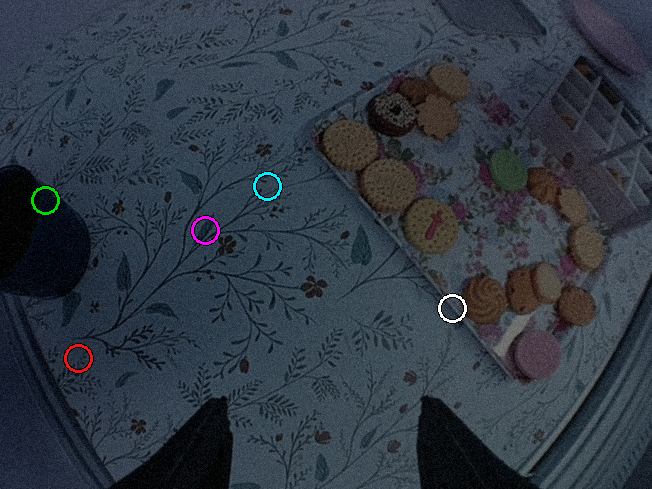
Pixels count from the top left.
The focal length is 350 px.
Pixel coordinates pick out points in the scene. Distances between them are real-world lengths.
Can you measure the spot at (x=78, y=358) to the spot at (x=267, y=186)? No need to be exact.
22 centimeters

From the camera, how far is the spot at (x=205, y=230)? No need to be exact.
27 centimeters

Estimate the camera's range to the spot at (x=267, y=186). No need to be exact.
28 centimeters

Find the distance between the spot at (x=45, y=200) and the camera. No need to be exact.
18 centimeters

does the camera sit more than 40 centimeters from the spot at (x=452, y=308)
no

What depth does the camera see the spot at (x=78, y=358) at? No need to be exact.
23 centimeters

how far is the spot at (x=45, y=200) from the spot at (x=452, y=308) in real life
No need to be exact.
31 centimeters

